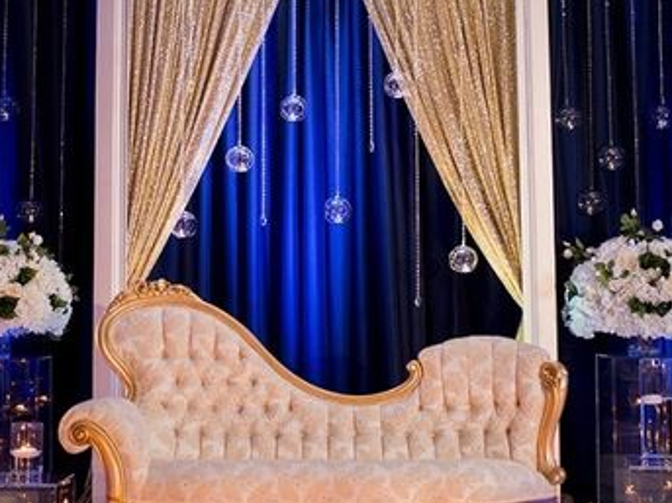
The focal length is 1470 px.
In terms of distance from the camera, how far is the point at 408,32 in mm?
7255

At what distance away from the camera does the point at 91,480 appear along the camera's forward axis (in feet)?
23.1

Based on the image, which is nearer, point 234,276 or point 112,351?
point 112,351

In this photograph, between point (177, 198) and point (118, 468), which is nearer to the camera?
point (118, 468)

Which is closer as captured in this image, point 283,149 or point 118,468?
point 118,468

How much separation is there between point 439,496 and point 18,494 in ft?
7.52

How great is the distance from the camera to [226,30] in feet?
23.7

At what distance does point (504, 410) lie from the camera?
231 inches

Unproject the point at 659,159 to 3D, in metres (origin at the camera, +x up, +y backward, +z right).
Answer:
(0.47, -7.50, 1.65)

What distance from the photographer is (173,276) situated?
7384mm

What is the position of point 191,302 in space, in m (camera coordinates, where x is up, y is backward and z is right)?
(-0.21, -6.11, -0.60)

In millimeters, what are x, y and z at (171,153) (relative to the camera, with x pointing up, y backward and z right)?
(478, -7151, -804)

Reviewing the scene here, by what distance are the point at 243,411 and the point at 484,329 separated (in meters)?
1.87

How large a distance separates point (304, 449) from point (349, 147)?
2.04 metres

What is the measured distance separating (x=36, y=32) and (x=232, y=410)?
2.54m

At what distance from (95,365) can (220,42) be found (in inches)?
66.8

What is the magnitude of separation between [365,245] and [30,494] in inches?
80.3

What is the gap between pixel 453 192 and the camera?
721 centimetres

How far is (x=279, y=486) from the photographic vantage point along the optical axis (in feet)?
17.7

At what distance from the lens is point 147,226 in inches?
280

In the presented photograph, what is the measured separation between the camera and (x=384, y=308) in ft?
24.3
